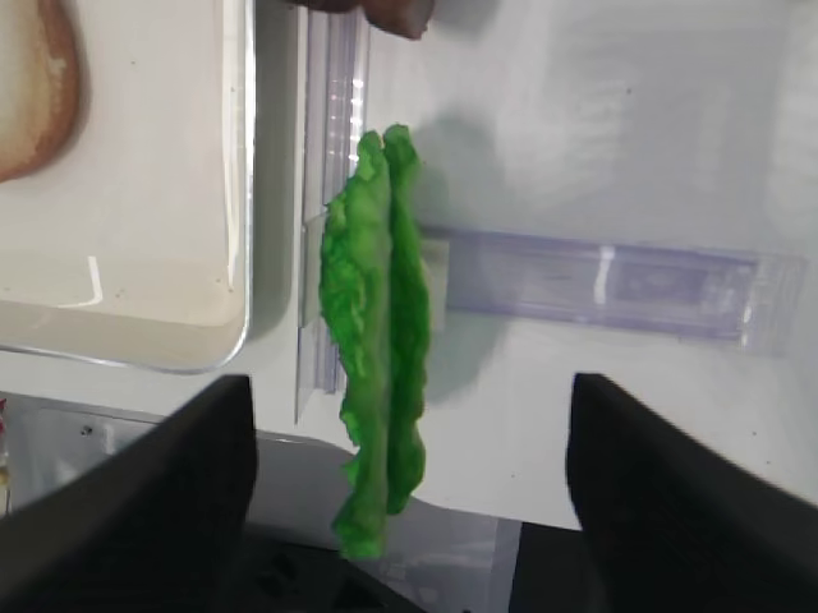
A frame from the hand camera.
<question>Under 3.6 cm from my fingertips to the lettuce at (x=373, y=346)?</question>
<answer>yes</answer>
